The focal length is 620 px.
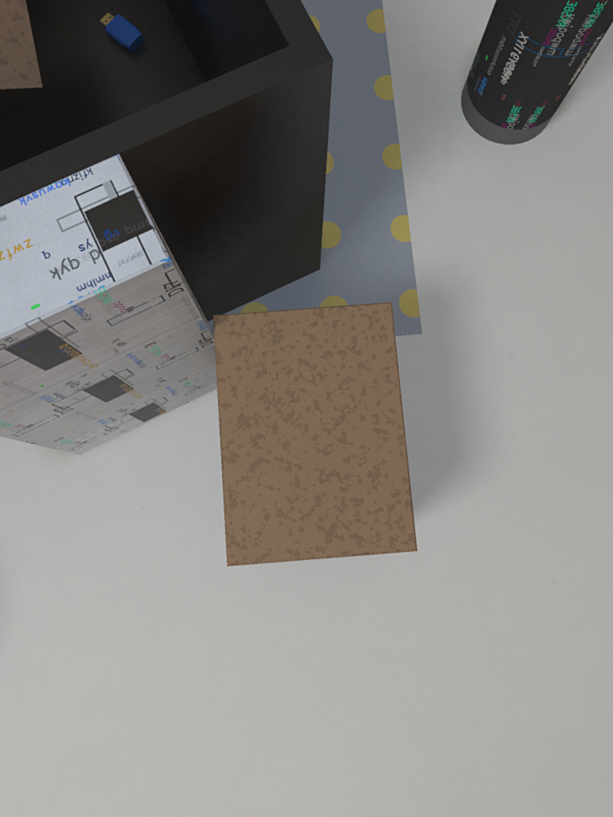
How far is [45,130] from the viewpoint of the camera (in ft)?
1.21

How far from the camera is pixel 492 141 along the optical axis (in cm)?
37.1

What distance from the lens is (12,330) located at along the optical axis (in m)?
0.17

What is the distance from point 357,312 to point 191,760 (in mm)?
242

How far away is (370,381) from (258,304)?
12.8 cm

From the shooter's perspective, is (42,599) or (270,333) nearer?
(270,333)

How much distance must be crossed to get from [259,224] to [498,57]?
161 millimetres

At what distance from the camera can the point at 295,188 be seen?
25.5 centimetres

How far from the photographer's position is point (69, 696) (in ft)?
1.05

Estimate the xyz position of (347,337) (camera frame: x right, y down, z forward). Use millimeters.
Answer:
(17, -29, 252)

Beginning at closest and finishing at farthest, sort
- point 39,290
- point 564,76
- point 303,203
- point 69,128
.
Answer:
point 39,290
point 303,203
point 564,76
point 69,128

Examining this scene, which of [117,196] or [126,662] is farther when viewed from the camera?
[126,662]

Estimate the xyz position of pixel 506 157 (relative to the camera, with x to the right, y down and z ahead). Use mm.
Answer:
(119, -149, 369)

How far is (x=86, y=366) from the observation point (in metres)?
0.22

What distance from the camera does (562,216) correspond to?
1.192ft

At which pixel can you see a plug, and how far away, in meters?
(122,32), 0.370 meters

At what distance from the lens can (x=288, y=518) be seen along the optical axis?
0.24m

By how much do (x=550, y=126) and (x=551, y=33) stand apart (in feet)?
0.31
